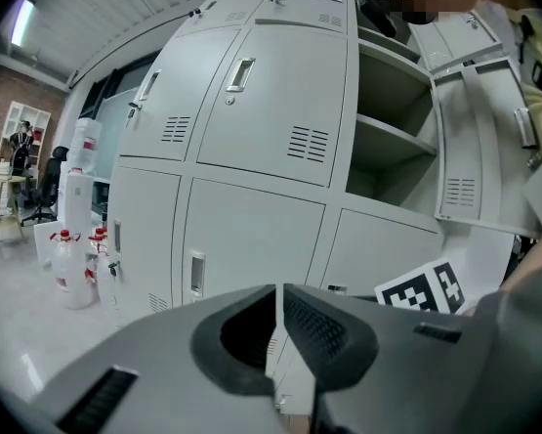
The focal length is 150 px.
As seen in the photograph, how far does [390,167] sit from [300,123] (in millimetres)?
501

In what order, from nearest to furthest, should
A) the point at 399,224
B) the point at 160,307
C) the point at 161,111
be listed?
1. the point at 399,224
2. the point at 161,111
3. the point at 160,307

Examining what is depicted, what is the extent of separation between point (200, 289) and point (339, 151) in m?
0.400

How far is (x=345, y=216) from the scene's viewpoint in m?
0.247

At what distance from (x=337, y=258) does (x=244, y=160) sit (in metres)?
0.251

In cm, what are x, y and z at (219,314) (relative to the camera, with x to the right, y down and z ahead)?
(-2.7, 4.9, 6.5)

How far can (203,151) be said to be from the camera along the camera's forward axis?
0.266m

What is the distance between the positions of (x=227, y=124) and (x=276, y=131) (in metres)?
0.101

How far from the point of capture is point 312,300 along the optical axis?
80 millimetres

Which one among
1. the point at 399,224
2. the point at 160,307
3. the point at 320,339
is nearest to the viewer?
the point at 320,339

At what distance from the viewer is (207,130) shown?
0.860ft

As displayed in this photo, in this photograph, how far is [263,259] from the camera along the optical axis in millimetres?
270

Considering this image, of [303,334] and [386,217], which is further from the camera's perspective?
[386,217]

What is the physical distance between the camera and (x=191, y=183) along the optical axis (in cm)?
27.4

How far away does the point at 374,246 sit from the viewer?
245 mm

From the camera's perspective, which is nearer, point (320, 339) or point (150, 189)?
point (320, 339)

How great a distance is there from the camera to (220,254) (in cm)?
27.8

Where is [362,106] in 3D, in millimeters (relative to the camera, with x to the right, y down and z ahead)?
(379, -469, 462)

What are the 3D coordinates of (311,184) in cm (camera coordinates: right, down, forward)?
(7.0, -5.8, 25.0)

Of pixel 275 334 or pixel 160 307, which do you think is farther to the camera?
pixel 160 307

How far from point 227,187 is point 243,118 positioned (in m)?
0.138

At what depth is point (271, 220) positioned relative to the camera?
0.860 feet

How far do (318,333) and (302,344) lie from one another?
3.0cm
